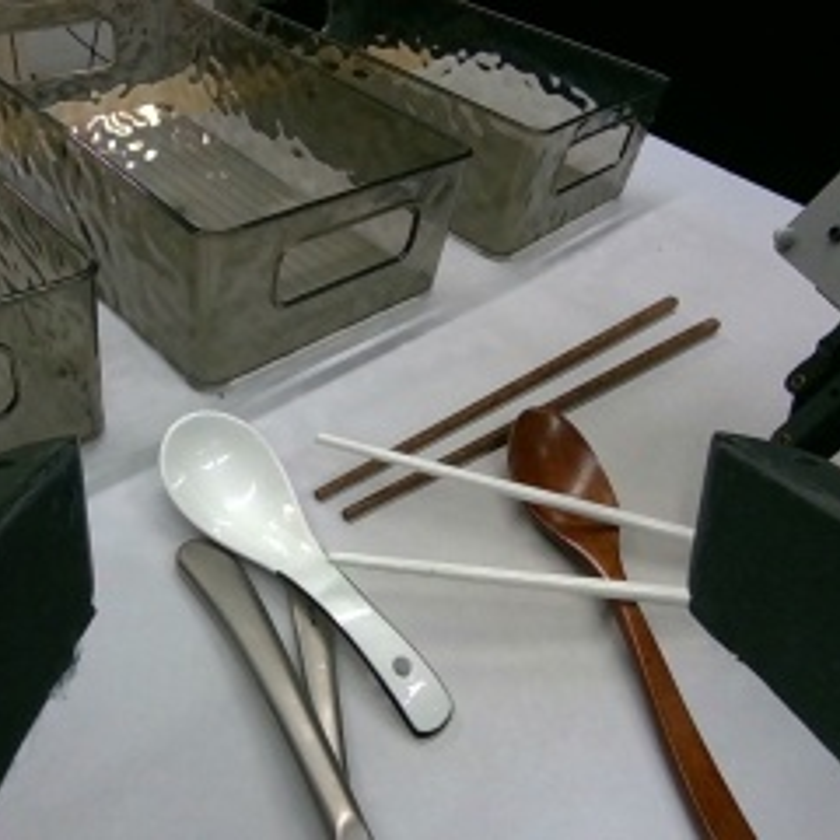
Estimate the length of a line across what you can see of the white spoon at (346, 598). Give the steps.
Actual size: about 13.2 cm
Edges: (173, 425), (450, 702)
Apparent size = sqrt((450 - 173)^2 + (702 - 425)^2) = 392 px
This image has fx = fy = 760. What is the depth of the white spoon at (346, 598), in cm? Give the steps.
Distance from the camera = focal length * actual size / apparent size = 760 * 13.2 / 392 = 25.6 cm
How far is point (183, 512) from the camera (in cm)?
25.9
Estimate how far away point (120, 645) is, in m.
0.234
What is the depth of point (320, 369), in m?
0.342
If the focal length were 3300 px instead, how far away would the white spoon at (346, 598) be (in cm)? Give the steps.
Distance from the camera = focal length * actual size / apparent size = 3300 * 13.2 / 392 = 111.1 cm
